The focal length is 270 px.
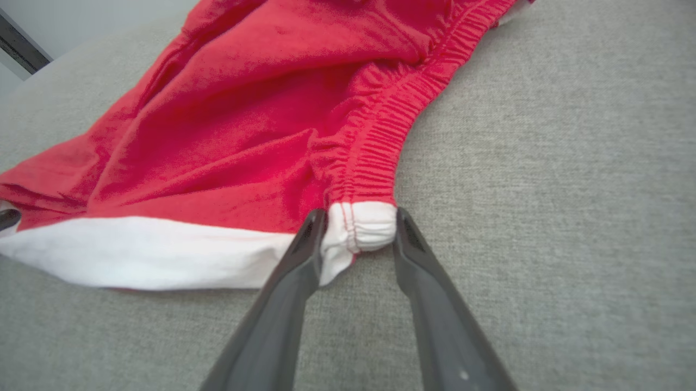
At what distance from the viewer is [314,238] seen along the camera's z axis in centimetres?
9.0

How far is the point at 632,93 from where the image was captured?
11.7 centimetres

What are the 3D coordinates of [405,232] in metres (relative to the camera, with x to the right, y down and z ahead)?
(0.020, 0.013, 0.093)

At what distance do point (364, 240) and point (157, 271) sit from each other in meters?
0.090

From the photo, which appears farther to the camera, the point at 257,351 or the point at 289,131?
the point at 289,131

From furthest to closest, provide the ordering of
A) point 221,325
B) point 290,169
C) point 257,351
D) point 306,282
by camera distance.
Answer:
1. point 290,169
2. point 221,325
3. point 306,282
4. point 257,351

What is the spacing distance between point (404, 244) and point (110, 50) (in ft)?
1.398

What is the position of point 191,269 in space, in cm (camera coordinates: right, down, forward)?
(-6.5, 3.1, 11.3)

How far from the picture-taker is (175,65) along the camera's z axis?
141mm

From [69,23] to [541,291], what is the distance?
1.232m

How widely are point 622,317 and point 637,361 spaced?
12mm

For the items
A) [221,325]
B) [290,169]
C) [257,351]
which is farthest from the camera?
[290,169]

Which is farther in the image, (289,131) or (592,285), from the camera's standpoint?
(289,131)

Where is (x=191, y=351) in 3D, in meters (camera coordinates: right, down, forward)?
(-0.062, 0.062, 0.105)

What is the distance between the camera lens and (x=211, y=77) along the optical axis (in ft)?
0.381

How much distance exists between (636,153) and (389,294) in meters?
0.113

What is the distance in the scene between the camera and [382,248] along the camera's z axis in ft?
0.346

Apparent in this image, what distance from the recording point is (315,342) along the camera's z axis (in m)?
0.096

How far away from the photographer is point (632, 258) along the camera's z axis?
0.280ft

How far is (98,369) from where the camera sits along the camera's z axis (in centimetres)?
11.2

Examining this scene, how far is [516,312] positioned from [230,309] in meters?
0.105

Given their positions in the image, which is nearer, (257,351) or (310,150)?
(257,351)

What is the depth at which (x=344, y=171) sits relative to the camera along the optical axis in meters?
0.110
